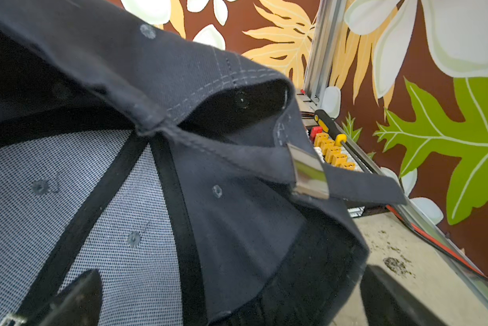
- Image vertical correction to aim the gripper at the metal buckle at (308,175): Up.
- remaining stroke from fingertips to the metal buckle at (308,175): 23 millimeters.
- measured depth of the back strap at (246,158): 90 millimeters.
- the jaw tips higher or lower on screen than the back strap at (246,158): Lower.
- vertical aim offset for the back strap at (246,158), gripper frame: 40 millimeters up.
